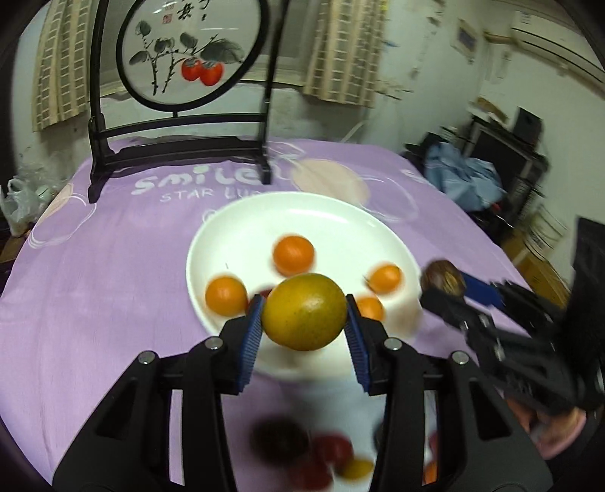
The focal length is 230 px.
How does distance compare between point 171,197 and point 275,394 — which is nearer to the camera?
point 275,394

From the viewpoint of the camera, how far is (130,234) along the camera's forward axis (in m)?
0.243

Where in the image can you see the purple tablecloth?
(95, 284)

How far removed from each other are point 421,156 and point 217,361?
1262mm

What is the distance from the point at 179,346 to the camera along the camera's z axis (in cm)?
16.6

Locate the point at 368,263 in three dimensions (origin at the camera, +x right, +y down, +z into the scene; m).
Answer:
(0.082, 0.030, 0.281)

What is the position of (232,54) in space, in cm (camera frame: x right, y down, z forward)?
(-10.7, -28.5, 26.0)

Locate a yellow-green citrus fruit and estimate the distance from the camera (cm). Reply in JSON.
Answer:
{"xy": [304, 312], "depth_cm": 9.3}

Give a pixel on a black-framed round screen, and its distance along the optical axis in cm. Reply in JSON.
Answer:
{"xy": [182, 57], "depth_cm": 25.3}

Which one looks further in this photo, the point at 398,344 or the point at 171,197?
the point at 171,197

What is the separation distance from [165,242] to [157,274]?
5.0 centimetres

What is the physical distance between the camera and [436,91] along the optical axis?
3.332 ft

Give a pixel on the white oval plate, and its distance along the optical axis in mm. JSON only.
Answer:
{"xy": [242, 227], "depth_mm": 279}

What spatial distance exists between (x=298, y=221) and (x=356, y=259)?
3.66 inches

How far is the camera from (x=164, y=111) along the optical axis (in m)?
0.311

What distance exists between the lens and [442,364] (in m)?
0.064

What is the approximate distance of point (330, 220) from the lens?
0.324m

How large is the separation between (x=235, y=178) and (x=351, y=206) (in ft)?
0.667

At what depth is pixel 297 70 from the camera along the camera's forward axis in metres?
0.843

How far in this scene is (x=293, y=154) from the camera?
49.1cm

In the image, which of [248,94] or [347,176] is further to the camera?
[248,94]
